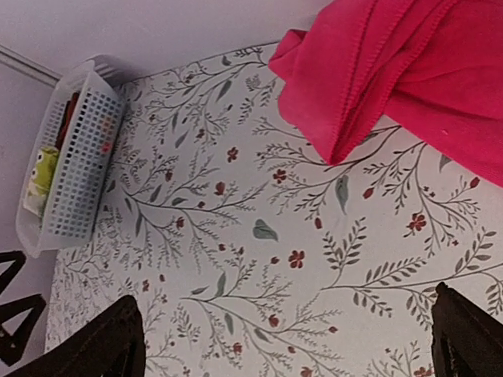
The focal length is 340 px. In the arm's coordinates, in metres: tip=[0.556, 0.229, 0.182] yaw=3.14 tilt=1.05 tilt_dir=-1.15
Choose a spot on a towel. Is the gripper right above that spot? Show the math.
Towel: pixel (478, 68)
Spot straight below the gripper: (421, 298)
Gap right in the image ≈ 0.080 m
Gap up in the image ≈ 0.154 m
Image right, in the arm's axes = (cos(yaw), sin(yaw)) = (cos(3.14), sin(3.14)) = (-1.000, 0.002)
Image up, in the arm's axes = (-sin(yaw), cos(yaw)) = (-0.002, -1.000)
Move = gap right × image right + gap up × image up = 0.080 × (-1.000, 0.002) + 0.154 × (-0.002, -1.000) = (-0.080, -0.154) m
Target = tip + move = (0.556, 0.229) + (-0.080, -0.154) = (0.476, 0.075) m
Distance to move = √((-0.080)² + (-0.154)²) = 0.174 m
Lined up (within 0.02 m)? 0.174 ≥ 0.02, so no
